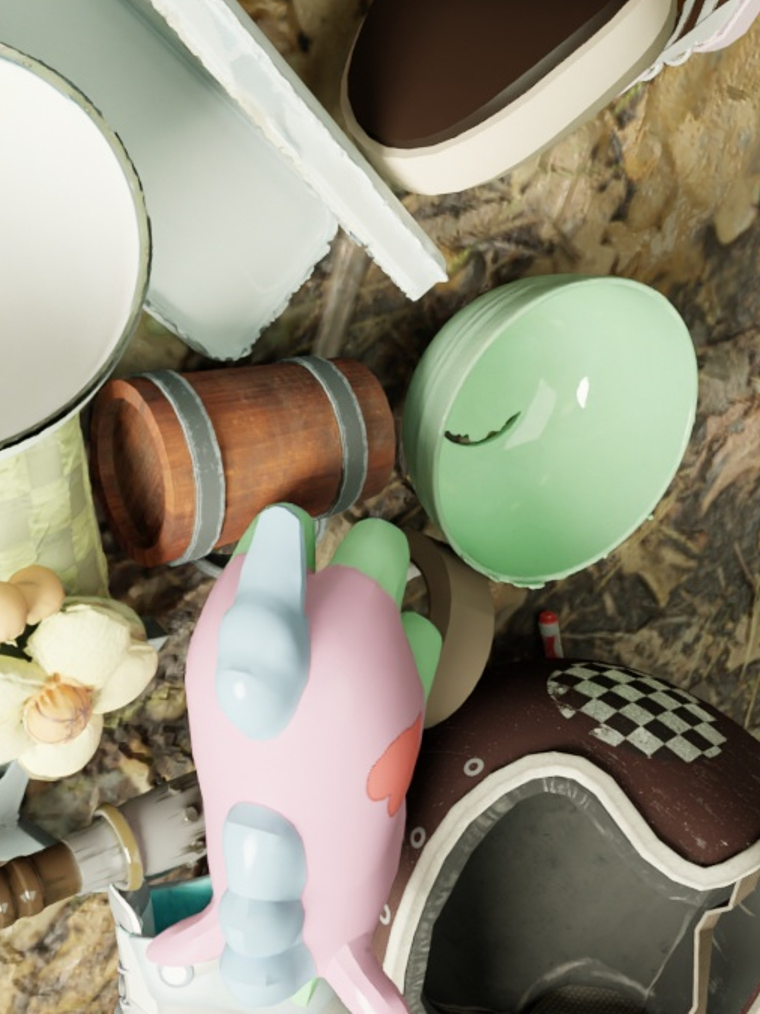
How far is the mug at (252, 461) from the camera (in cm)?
60.4
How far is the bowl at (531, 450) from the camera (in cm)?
65.7
